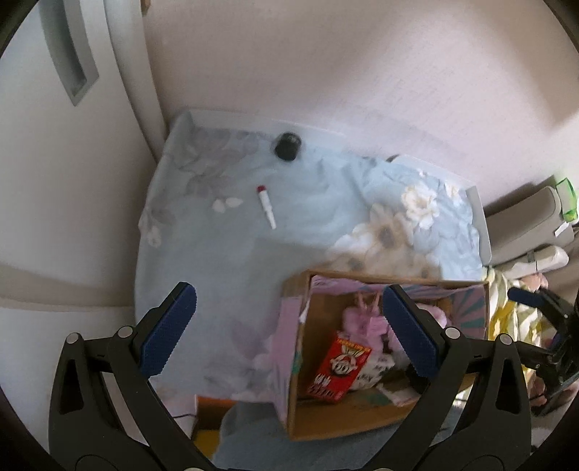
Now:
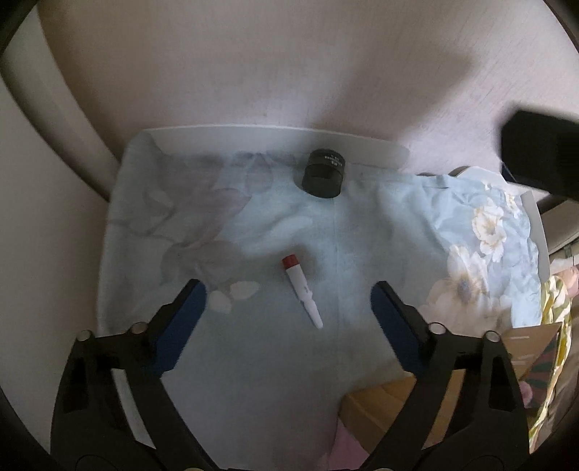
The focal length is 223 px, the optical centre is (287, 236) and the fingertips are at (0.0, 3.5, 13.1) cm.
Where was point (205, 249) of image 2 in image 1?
[215, 179]
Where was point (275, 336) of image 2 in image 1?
[247, 228]
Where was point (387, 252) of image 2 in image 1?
[323, 197]
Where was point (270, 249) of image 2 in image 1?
[251, 183]
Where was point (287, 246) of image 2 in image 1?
[261, 183]
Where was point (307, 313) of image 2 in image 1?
[267, 219]
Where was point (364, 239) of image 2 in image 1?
[308, 187]
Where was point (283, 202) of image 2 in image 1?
[262, 160]
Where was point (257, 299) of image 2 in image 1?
[240, 207]
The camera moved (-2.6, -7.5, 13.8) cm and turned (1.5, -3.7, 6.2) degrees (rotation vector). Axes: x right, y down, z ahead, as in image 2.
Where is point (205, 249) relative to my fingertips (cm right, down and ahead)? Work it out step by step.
Match in image 1: (215, 179)
Lens distortion: too large to triangulate
Estimated depth ~ 17.5 cm
Right of the camera ~ -6.8 cm
Down from the camera ~ 1.1 cm
From the fingertips = (right, down, depth) - fingertips = (-6.8, 1.1, 17.5) - (0.0, 3.5, 13.1) = (-6.8, -2.4, 4.4) cm
Would closing now pinch that exact spot? no
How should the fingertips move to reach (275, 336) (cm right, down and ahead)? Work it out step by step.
Match in image 1: (247, 228)
Lens distortion: small
With the camera's turn undone = (247, 228) rotated by (-1.5, 3.7, -6.2) degrees = (261, 237)
Shift in y = 237 - 336 = -99 px
Pixels from centre = 237 - 236 = 1 px
Depth = (focal length * move down - pixels from centre * move ahead) / shift = (223 * (-7.5) - 1 * 13.8) / (-99) = (-1672.5 - 13.8) / (-99) = -1686.3 / (-99) = 17.0 cm
Right of the camera ~ -1.0 cm
Down from the camera ~ 8.2 cm
From the fingertips = (right, down, depth) - fingertips = (-1.0, 8.2, 17.0) - (0.0, 3.5, 13.1) = (-1.0, 4.7, 3.9) cm
Would closing now pinch that exact spot? no
